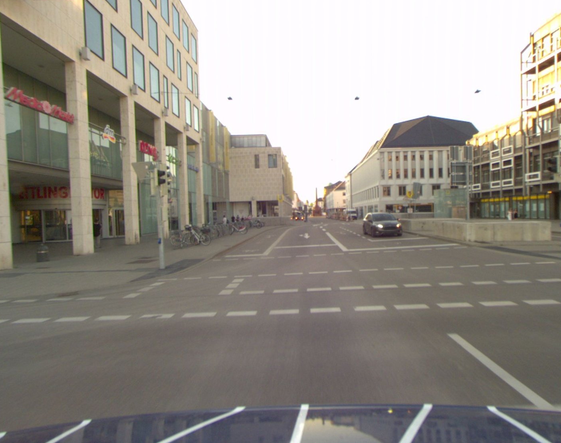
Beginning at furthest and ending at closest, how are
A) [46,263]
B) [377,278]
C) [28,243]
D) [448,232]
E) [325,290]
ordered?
[28,243] > [448,232] > [46,263] > [377,278] > [325,290]

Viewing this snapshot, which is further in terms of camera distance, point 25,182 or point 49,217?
point 49,217

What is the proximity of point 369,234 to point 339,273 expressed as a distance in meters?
14.8

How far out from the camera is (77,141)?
17.9m

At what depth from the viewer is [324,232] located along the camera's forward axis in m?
27.4

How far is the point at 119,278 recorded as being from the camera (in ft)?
38.2

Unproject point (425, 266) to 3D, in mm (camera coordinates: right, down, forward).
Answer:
(4337, 1338, 10479)

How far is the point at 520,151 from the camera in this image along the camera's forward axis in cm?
4198

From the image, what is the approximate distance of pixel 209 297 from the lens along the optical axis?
8123 mm

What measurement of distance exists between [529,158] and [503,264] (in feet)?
123

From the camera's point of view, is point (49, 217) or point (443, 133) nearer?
point (49, 217)

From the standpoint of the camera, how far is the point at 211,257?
15.8 m

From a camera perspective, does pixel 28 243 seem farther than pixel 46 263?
Yes

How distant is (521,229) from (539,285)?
9070 millimetres

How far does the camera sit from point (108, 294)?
9362 mm

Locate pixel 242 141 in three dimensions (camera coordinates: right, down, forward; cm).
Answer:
(-704, -1539, 7112)

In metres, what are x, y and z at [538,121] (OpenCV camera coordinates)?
(27.77, -10.73, 37.11)

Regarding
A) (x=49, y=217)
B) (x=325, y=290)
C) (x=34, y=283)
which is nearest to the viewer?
(x=325, y=290)

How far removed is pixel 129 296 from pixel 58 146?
16695mm

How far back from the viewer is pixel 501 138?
156ft

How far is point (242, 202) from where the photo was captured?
71683 mm

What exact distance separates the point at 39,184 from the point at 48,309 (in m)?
21.8

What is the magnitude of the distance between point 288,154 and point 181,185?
42296 mm
